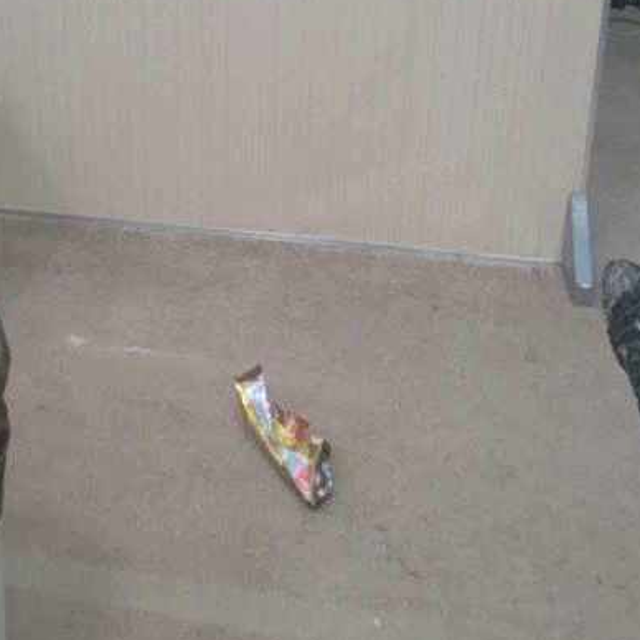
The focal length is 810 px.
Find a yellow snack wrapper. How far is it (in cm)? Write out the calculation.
Pixel: (284, 437)
Edges: (235, 376), (331, 491)
Apparent size = sqrt((331 - 235)**2 + (491 - 376)**2) = 150 px
Physical size ~ 19.1 cm
Depth = focal length * physical size / apparent size = 810 * 19.1 / 150 = 103.1 cm
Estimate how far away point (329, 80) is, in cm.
148.7
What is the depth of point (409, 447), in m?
1.049
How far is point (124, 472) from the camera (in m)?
1.003
